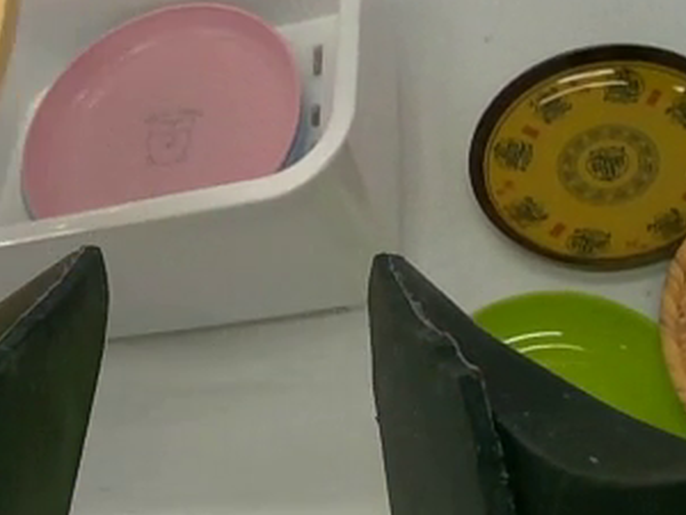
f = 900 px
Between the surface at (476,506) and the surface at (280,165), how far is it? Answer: 18.7 inches
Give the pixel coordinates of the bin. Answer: (229,234)
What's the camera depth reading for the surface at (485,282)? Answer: 20.3 inches
